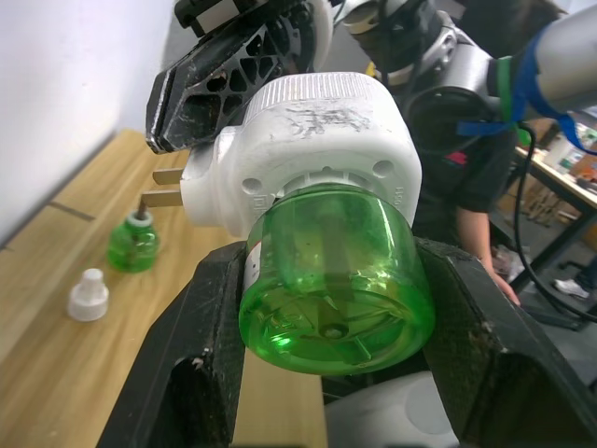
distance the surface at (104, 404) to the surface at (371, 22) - 31.7 cm
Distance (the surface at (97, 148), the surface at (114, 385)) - 34.1 cm
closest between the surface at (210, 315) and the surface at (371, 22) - the surface at (210, 315)
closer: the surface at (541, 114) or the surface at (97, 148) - the surface at (541, 114)
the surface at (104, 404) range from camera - 23.6 cm
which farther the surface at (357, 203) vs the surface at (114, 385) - the surface at (114, 385)
